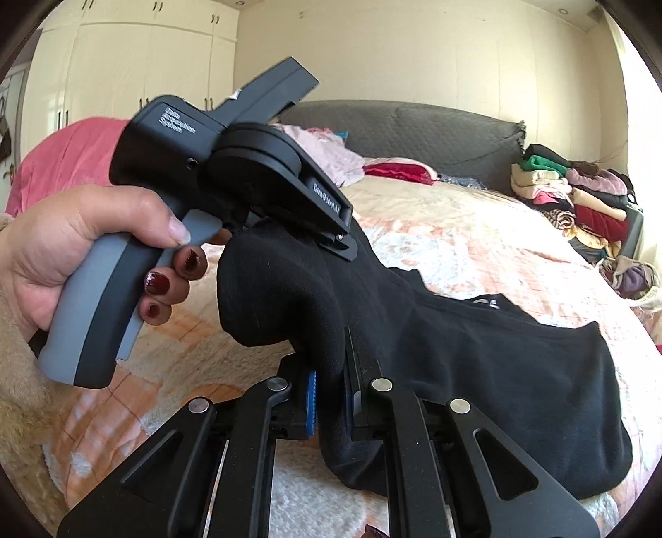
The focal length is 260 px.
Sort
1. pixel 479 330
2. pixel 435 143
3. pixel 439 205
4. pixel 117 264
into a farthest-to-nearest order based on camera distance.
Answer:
pixel 435 143 → pixel 439 205 → pixel 479 330 → pixel 117 264

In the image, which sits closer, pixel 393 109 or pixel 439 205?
pixel 439 205

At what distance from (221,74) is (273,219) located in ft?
10.031

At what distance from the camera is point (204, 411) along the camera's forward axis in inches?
2.41

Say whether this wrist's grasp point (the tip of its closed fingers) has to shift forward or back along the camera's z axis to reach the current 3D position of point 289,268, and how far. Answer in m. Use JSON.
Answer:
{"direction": "back", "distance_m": 0.035}

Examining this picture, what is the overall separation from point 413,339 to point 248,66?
3.101 metres

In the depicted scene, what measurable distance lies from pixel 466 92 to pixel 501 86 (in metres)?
0.362

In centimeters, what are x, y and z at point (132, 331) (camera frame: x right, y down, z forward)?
(-9.0, 2.7, 8.7)

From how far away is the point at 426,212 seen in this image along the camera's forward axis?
0.735m

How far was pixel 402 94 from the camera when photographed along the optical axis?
1738 mm

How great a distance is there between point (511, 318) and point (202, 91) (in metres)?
2.915

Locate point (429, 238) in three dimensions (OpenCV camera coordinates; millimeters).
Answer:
(211, -70, 503)

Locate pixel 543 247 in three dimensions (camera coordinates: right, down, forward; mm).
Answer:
(621, -70, 538)

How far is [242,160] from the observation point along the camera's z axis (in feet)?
0.268

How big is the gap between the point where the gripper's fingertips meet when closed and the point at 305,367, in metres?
0.039

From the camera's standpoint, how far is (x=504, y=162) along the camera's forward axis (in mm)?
1461

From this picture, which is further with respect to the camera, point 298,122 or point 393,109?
point 298,122

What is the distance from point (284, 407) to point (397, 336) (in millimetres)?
159

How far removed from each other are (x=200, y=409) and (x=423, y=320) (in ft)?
0.687

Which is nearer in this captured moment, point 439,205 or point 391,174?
point 439,205

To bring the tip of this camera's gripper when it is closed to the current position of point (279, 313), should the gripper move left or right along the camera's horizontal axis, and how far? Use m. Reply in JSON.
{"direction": "left", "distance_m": 0.020}

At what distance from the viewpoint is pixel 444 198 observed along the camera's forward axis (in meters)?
0.967

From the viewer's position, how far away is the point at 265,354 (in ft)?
0.706

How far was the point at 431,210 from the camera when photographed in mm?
760

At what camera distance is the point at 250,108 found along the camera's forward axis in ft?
0.326

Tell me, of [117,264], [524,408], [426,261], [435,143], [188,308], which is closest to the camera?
[117,264]

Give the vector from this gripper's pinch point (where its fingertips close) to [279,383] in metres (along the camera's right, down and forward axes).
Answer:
(-0.018, 0.001, -0.051)
